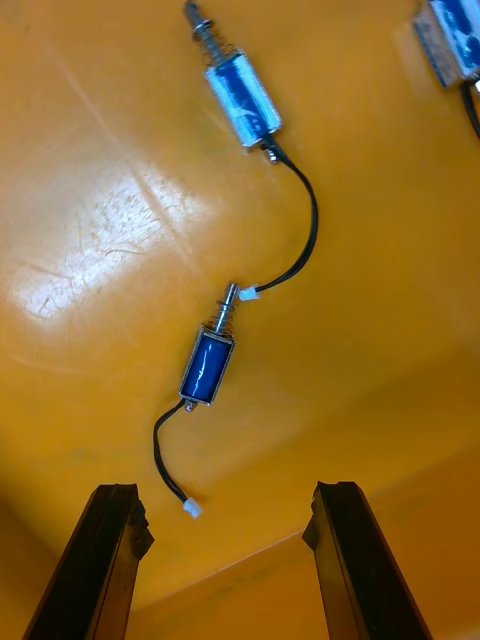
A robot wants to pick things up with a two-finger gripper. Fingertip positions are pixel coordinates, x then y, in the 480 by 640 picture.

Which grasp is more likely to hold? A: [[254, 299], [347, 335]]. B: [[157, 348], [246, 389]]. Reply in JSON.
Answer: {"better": "B", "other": "misses"}

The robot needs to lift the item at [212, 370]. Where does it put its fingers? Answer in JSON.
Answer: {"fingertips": [[169, 332], [253, 364]]}

